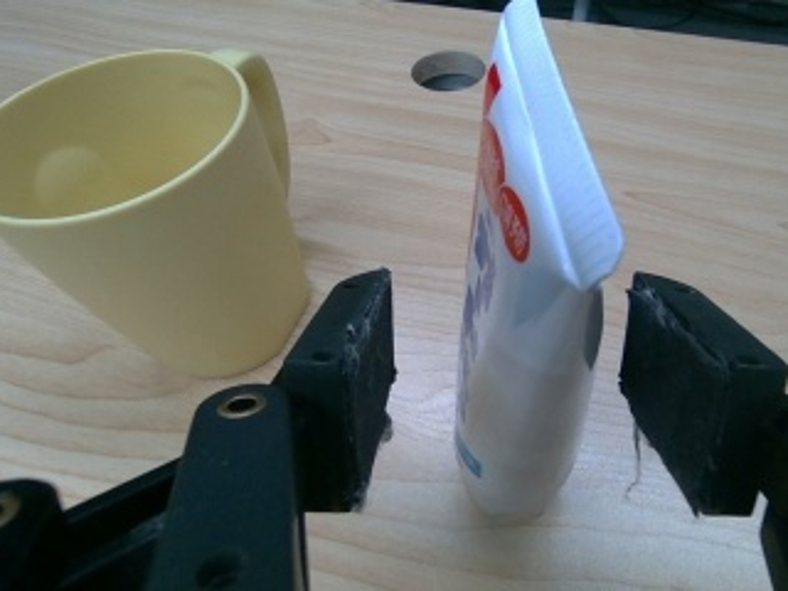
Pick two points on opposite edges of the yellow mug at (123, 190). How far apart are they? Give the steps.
Physical size ≈ 10.4 cm
Edges: (105, 60), (146, 350)
Size in pixels = √((146 - 105)² + (350 - 60)²) = 293 px
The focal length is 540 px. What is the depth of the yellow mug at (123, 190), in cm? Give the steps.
Distance = focal length × physical size / size in pixels = 540 × 10.4 / 293 = 19.2 cm
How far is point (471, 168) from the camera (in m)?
0.29
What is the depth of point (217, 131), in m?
0.21
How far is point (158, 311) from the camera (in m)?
0.18
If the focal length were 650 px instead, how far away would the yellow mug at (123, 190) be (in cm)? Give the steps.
Distance = focal length × physical size / size in pixels = 650 × 10.4 / 293 = 23.1 cm
